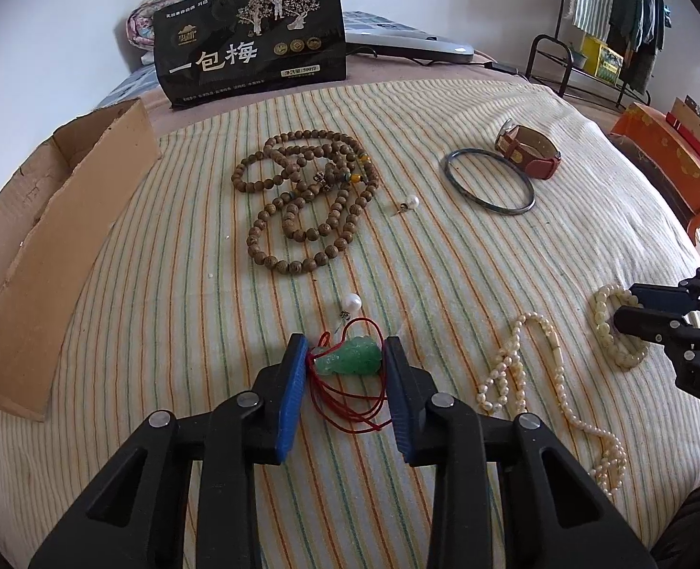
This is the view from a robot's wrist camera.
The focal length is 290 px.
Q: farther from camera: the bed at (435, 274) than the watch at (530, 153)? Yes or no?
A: No.
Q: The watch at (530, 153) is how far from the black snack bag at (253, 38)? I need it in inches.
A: About 12.6 inches.
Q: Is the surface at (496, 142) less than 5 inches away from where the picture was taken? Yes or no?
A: No.
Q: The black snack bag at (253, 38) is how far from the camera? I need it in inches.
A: About 9.5 inches.
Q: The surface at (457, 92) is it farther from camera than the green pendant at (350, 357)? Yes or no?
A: Yes.
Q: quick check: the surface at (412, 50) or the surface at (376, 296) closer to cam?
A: The surface at (376, 296).
